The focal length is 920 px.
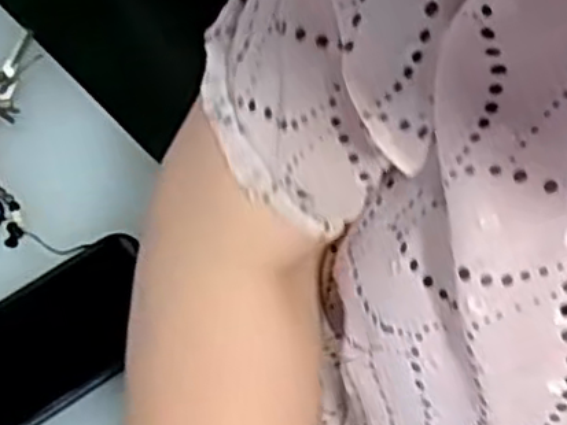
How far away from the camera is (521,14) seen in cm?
19.3

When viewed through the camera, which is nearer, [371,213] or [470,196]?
[470,196]

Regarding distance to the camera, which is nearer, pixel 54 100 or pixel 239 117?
pixel 239 117

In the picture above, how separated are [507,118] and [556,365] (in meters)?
0.062

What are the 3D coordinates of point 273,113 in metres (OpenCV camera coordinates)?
(-0.003, -0.030, 0.276)

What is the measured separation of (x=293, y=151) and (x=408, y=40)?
2.57 inches

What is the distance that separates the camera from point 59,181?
0.628 meters

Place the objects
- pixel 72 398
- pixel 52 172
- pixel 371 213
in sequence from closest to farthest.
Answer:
pixel 371 213 < pixel 72 398 < pixel 52 172

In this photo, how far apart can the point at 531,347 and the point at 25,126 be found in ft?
1.632

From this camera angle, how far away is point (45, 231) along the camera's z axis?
607 millimetres

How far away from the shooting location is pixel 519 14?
0.192 m

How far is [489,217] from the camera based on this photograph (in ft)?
0.716

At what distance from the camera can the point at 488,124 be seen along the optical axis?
21.7 centimetres

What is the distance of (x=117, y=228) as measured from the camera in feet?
1.994

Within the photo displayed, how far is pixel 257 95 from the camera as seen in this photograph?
28.0cm

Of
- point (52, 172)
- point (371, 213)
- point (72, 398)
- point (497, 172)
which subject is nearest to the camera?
point (497, 172)

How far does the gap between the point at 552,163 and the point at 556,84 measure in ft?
0.061

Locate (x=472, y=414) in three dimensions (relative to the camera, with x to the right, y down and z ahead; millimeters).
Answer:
(53, 57, 257)

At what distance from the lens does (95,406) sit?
1.866ft

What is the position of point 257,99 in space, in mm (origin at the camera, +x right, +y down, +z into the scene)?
(-8, -34, 280)

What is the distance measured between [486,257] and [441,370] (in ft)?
0.169

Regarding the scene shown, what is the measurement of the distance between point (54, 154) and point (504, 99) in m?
0.475

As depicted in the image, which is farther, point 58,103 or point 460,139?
point 58,103
